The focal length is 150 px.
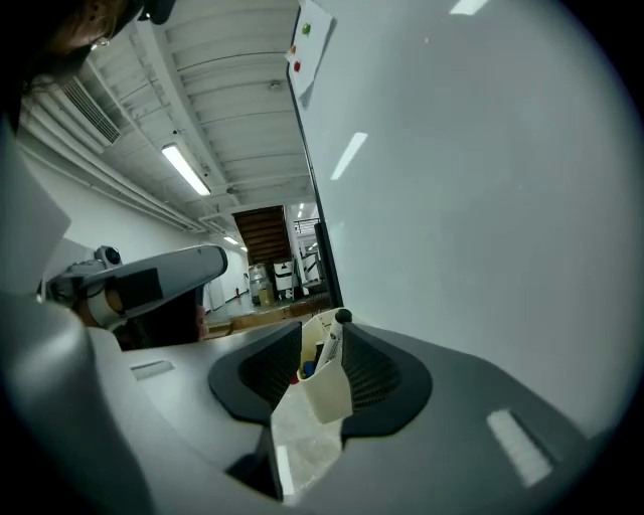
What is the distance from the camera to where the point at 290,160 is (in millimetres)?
2167

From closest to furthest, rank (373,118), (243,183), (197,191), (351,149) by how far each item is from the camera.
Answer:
(373,118) → (351,149) → (197,191) → (243,183)

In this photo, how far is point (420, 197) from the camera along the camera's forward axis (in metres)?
0.088

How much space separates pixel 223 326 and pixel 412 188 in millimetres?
3172

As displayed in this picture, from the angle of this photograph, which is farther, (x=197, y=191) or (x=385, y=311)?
(x=197, y=191)

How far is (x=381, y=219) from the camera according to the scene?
0.435 feet

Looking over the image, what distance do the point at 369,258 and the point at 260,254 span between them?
401.6cm

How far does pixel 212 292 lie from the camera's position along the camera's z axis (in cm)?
342.5

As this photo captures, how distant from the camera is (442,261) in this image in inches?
3.29

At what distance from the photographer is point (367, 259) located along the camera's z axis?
0.564ft

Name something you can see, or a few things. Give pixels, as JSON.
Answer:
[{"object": "holder", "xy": [320, 393]}, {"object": "black cap", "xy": [344, 316]}]

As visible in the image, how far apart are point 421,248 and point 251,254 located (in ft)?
13.572

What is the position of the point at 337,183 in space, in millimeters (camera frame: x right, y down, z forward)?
(20, -99, 199)

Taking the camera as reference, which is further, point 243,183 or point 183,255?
point 243,183

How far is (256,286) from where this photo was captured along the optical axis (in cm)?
345.7

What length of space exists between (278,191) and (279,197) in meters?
0.185

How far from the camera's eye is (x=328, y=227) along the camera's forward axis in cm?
26.7

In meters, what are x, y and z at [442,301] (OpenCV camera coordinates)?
(0.083, 0.033, 0.088)
